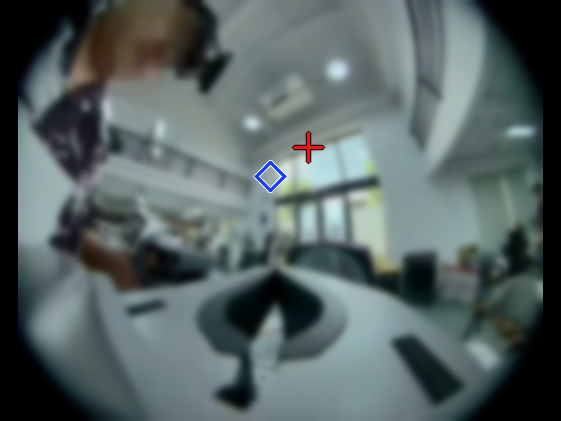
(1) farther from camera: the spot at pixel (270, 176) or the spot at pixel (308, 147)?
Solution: The spot at pixel (270, 176)
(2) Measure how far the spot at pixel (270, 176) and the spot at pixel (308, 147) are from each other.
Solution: 1.86 m
